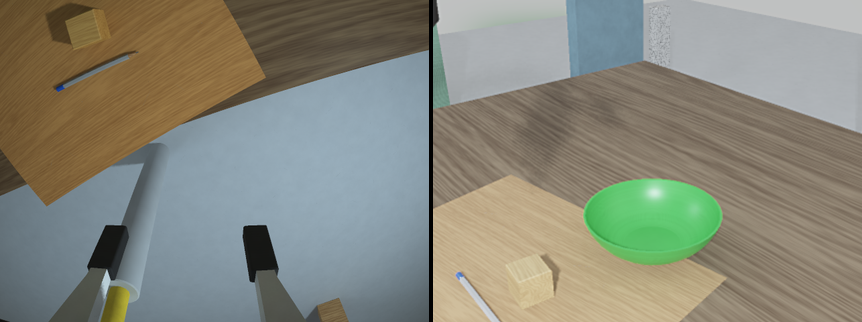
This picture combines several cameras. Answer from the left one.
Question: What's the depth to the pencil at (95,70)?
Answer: Approximately 36.4 cm.

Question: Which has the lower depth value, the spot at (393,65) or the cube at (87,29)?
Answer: The cube at (87,29) is the nearer one.

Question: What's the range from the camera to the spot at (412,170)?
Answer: Maybe 132.1 cm.

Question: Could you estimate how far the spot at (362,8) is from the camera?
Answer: I'd estimate 34.1 cm.

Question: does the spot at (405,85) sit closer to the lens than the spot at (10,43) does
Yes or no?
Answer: no

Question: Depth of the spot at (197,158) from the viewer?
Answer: It's roughly 123.4 cm from the lens.

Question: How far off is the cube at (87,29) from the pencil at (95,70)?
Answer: Around 7.0 cm, point to point.

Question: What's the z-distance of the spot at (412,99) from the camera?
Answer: That's 114.0 cm.

